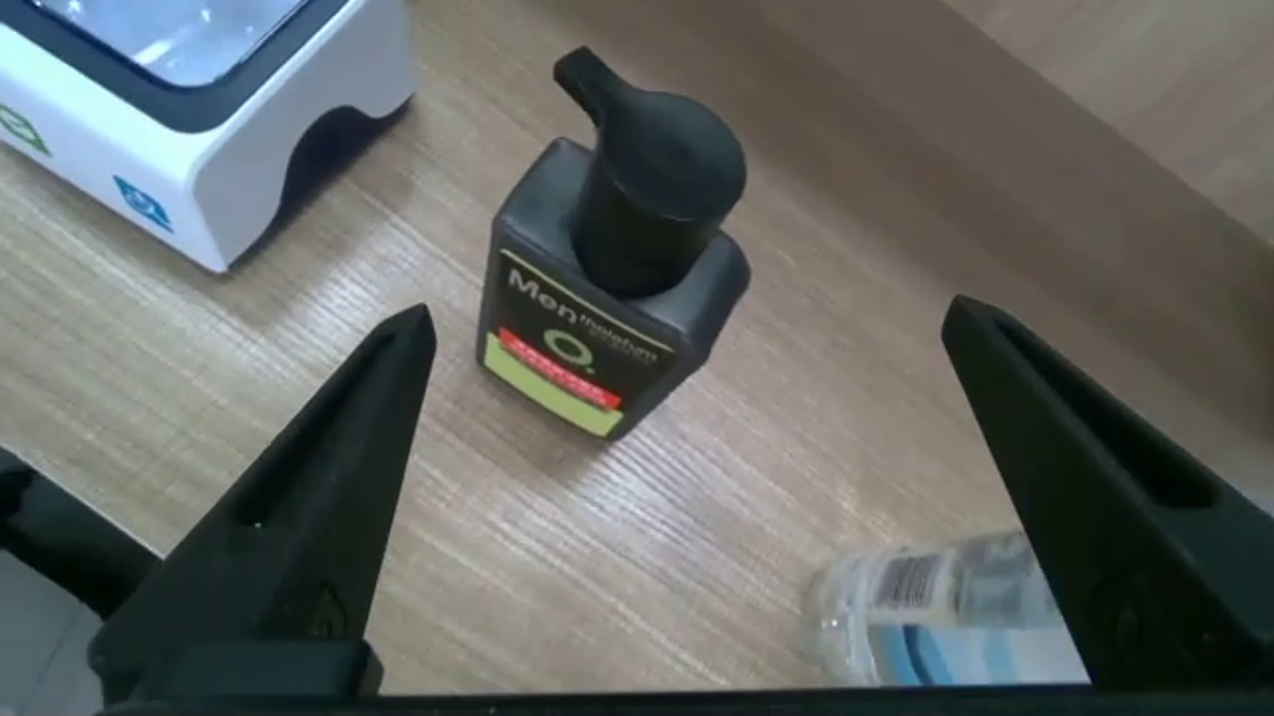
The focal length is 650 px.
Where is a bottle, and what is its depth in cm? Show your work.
Pixel: (560, 309)
Endpoints: (507, 200), (728, 309)
Span in the image = sqrt((728 - 507)**2 + (309 - 200)**2) = 246 px
True span ~ 6.1 cm
Distance = focal length * true span / span in the image = 650 * 6.1 / 246 = 16.1 cm
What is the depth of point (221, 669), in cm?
5.9
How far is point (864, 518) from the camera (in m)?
0.265
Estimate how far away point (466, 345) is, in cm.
25.1
